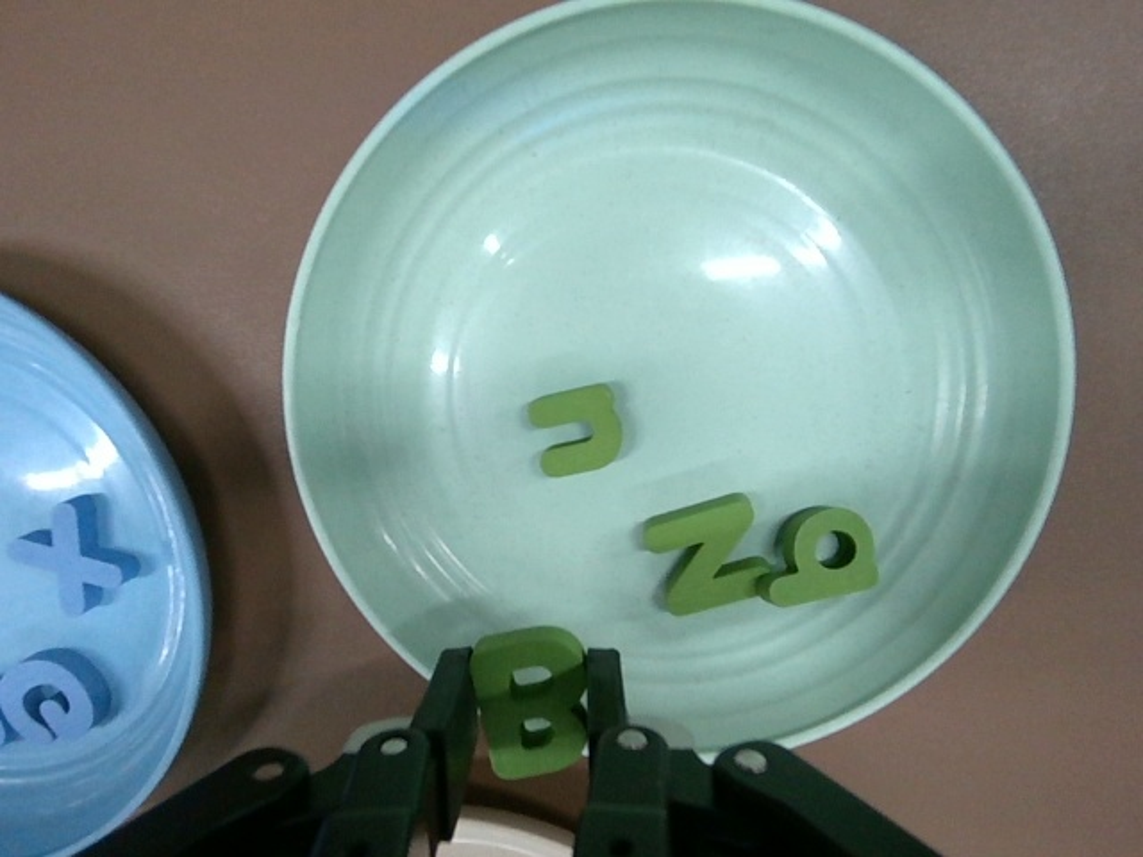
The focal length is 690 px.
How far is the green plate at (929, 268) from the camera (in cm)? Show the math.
True span ≈ 19.6 cm
Edge pixels: (305, 248), (1061, 470)
Span in the image = √((1061 − 305)² + (470 − 248)²) = 788 px
Depth = focal length × true span / span in the image = 690 × 19.6 / 788 = 17.2 cm
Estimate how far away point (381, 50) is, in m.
0.194
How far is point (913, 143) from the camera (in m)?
0.167
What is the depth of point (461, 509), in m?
0.206
